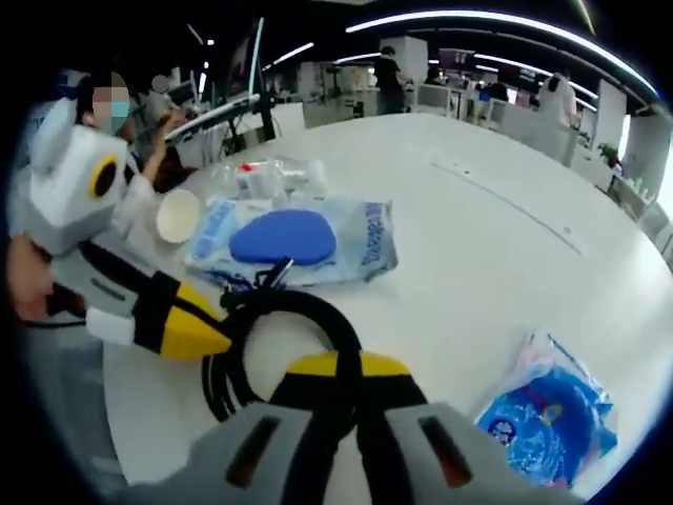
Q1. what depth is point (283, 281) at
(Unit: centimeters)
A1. approx. 17.1 centimeters

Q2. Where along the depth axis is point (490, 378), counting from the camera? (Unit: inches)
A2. approx. 4.2 inches

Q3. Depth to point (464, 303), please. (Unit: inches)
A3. approx. 6.0 inches

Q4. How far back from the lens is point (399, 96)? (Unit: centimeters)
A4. approx. 269.6 centimeters

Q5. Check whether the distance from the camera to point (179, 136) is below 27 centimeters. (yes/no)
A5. no

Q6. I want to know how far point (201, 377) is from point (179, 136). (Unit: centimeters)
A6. approx. 53.3 centimeters

